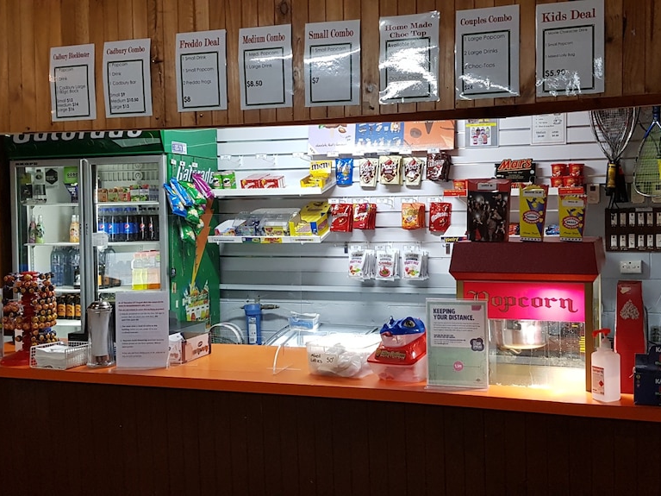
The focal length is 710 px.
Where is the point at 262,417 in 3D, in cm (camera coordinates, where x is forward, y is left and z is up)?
(292, 28, -70)

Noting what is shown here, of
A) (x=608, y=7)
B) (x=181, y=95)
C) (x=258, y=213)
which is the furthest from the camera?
(x=258, y=213)

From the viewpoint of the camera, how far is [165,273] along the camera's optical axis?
5.46 meters

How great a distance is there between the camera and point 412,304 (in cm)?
478

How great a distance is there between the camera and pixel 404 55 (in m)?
2.64

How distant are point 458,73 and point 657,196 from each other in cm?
304

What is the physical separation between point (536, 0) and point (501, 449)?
1.64m

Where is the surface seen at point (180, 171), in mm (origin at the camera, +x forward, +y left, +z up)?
(5561, 1181, 604)

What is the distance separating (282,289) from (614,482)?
254cm

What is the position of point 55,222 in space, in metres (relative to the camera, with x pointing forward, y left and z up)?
(6.20, 2.41, 0.22)

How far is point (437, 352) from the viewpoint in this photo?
2.70m

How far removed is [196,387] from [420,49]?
64.7 inches

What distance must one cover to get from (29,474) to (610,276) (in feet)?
13.2

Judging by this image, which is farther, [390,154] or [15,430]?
[390,154]

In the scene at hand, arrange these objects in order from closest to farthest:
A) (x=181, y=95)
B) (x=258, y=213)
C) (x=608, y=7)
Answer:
(x=608, y=7)
(x=181, y=95)
(x=258, y=213)

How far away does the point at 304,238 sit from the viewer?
5224mm

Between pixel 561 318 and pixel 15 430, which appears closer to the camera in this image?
pixel 561 318

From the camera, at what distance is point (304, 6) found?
2.75 meters

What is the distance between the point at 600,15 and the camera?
2.42m

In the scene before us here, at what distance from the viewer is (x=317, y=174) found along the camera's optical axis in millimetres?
5544

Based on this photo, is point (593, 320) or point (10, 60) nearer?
point (593, 320)

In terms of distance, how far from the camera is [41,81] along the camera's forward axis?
10.2 ft

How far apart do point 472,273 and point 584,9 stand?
103 cm
